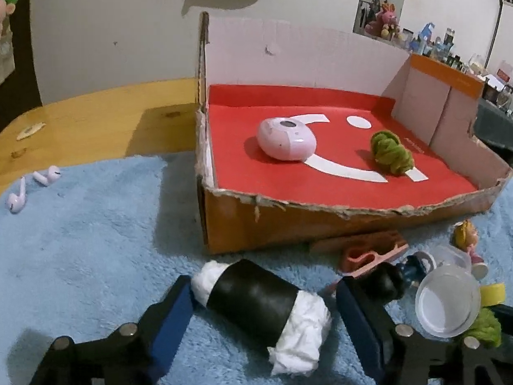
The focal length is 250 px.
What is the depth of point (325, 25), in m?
1.010
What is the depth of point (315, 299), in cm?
10.4
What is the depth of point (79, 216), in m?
0.138
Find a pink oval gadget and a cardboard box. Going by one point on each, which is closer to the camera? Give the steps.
Pink oval gadget: at (286, 138), depth ~ 18.2 cm
Cardboard box: at (307, 218), depth ~ 10.8 cm
Depths: 10.8 < 18.2
Closer to the camera: cardboard box
